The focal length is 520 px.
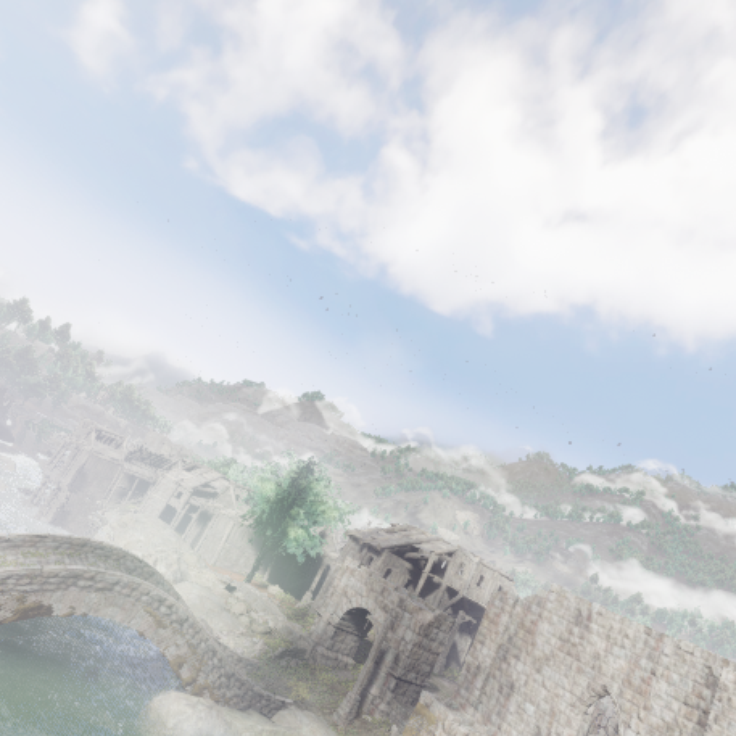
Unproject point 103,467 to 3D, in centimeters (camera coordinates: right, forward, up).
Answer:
(-3896, 7337, -1528)

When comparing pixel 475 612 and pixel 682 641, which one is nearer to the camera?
pixel 682 641

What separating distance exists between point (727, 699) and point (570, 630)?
5.88 metres

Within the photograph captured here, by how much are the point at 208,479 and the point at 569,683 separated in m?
54.5

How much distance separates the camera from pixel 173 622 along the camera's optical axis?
2019 cm

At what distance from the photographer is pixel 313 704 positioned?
25058 millimetres

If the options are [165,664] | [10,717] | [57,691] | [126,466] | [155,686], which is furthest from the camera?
[126,466]

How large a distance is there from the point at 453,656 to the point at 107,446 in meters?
58.9

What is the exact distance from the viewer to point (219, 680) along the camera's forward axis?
846 inches

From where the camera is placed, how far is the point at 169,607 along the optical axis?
791 inches

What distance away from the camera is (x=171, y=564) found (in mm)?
38125

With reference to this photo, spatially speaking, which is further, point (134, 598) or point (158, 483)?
point (158, 483)

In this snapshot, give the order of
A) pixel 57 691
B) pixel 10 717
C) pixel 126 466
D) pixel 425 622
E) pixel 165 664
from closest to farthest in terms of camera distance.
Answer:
pixel 10 717, pixel 57 691, pixel 165 664, pixel 425 622, pixel 126 466

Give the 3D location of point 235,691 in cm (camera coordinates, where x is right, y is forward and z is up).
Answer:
(-595, 2196, -1467)

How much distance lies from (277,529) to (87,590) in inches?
1208

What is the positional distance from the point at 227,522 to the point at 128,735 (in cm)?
3586

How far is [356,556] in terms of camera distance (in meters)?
42.5

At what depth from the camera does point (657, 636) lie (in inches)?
769

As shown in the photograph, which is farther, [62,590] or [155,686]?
[155,686]

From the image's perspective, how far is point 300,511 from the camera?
48.6 m

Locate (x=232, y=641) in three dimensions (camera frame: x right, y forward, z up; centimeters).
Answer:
(-810, 2937, -1653)

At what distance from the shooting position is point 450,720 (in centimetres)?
2054

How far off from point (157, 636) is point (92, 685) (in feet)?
12.7
